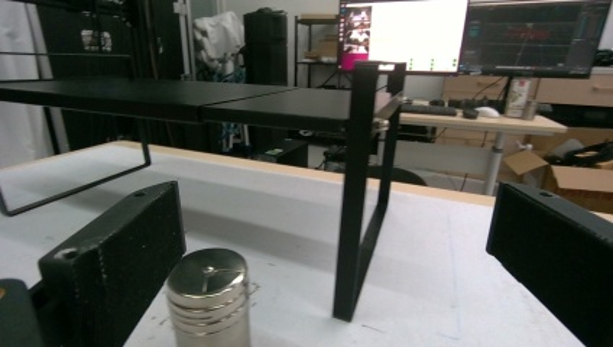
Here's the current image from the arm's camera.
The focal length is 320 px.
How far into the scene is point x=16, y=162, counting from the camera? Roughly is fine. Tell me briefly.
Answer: Roughly 149 centimetres.
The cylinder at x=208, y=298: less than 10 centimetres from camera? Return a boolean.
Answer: false
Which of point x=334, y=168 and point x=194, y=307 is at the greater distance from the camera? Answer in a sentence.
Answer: Point x=334, y=168, it's more distant.
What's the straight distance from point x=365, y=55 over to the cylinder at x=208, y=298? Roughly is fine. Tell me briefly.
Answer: 165 centimetres or so.
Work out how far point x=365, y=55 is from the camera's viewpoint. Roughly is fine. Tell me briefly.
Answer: Depth: 161 centimetres.
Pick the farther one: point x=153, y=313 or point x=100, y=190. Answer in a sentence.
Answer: Point x=100, y=190 is deeper.
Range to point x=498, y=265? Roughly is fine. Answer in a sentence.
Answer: Point x=498, y=265 sits about 30 centimetres away.
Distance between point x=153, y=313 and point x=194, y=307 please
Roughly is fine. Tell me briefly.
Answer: Just about 12 centimetres.
